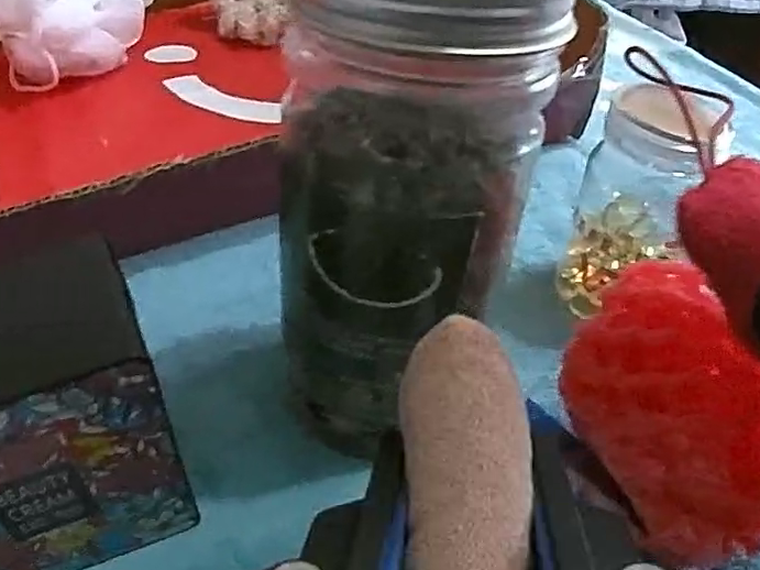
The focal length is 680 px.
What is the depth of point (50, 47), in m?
0.278
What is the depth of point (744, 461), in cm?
13.8
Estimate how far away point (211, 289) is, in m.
0.219
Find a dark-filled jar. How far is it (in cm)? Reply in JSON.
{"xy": [425, 37], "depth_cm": 10.6}
